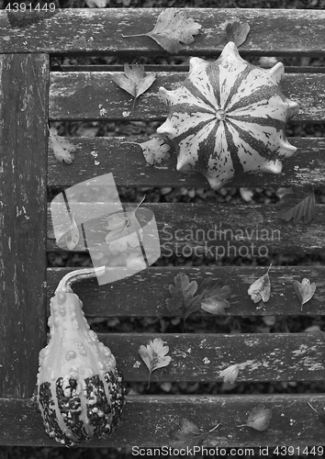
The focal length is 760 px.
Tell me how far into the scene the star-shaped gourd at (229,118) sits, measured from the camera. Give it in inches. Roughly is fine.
26 in
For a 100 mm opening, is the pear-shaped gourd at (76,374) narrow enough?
yes
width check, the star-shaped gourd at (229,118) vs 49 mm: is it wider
yes
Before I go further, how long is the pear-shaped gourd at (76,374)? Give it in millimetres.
150 mm
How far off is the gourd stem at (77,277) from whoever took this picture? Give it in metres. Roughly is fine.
0.73 m
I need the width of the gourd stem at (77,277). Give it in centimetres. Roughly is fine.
1 cm
